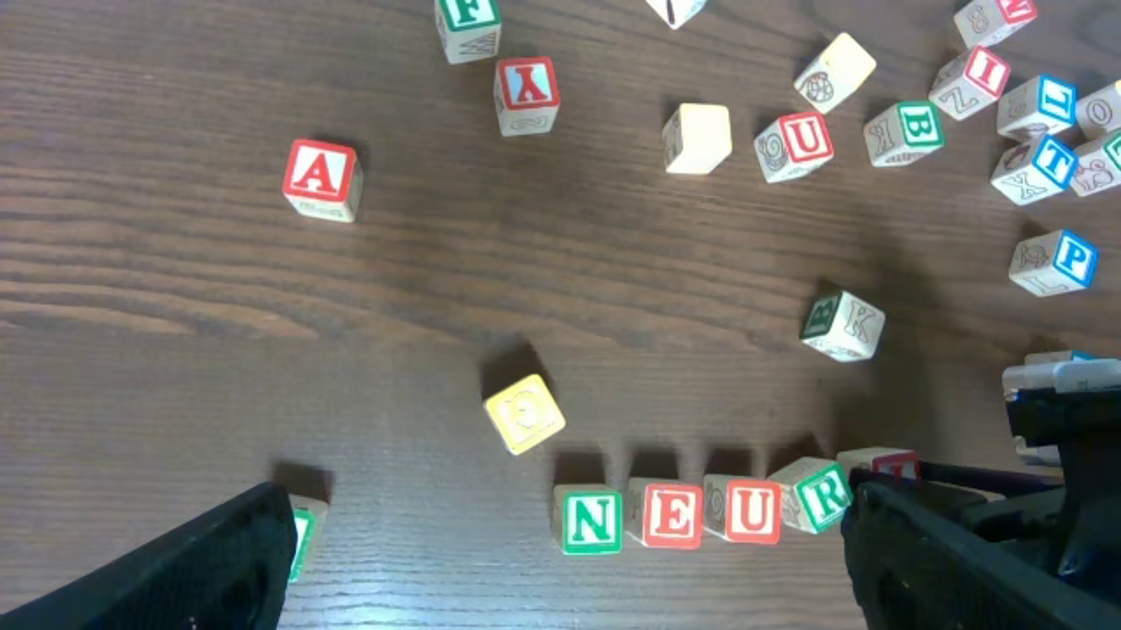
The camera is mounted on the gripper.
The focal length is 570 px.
**Question:** If someone meant to list the yellow-sided cube at pixel (x=522, y=410) and the blue-lettered cube at pixel (x=1053, y=268) from left to right but mistakenly went right to left, which would they name first, the yellow-sided cube at pixel (x=522, y=410) or the blue-lettered cube at pixel (x=1053, y=268)?
**Answer:** The blue-lettered cube

**Question:** If the yellow-sided cube at pixel (x=522, y=410) is nudged a bit to the right in the camera view, does the horizontal gap between it and the blue-lettered cube at pixel (x=1053, y=268) shrink?
**Answer:** Yes

**Question:** Does a band rising from the image's bottom edge touch the blue-lettered cube at pixel (x=1053, y=268) before it touches the pale cube at pixel (x=843, y=67)?
**Answer:** Yes

**Question:** Working up from the photo's lower edge, would the pale cube at pixel (x=843, y=67) be met sooner than the blue-lettered cube at pixel (x=1053, y=268)?
**Answer:** No

